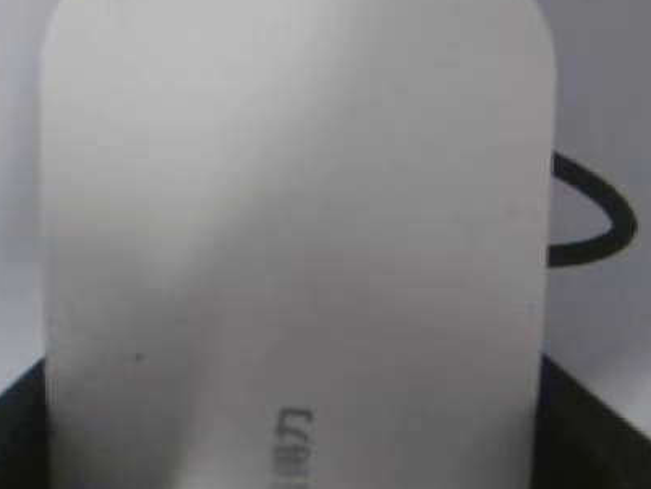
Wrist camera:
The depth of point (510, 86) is 3.6 in.
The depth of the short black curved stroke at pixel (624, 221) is 5.4 in.
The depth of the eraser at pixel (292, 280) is 3.6 in.
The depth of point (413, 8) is 3.5 in.
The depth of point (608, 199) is 5.4 in.
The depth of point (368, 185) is 3.5 in.
